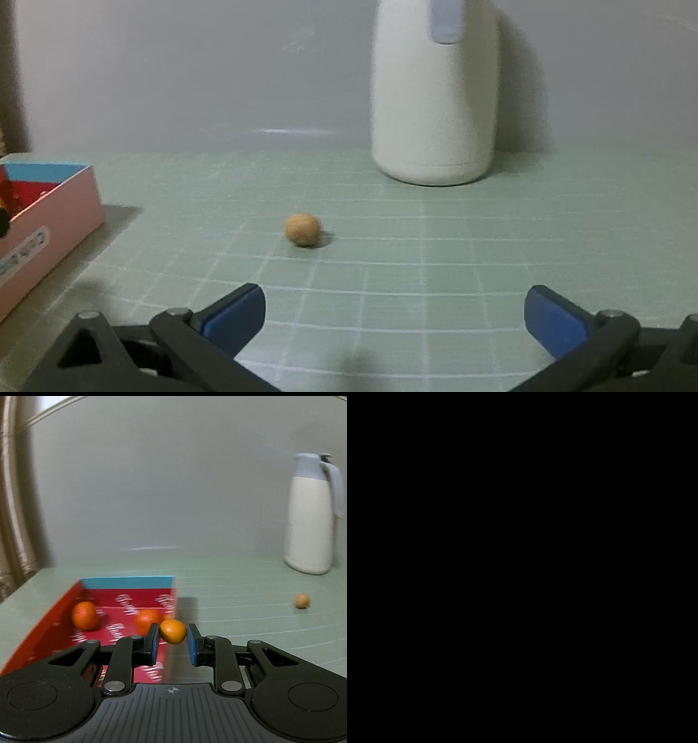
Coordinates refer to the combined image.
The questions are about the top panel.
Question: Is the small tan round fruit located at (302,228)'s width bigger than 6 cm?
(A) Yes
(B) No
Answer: (B) No

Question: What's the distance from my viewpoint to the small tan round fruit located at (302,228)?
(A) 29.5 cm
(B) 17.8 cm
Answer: (A) 29.5 cm

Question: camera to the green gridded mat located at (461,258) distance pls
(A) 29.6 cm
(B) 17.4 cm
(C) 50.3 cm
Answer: (A) 29.6 cm

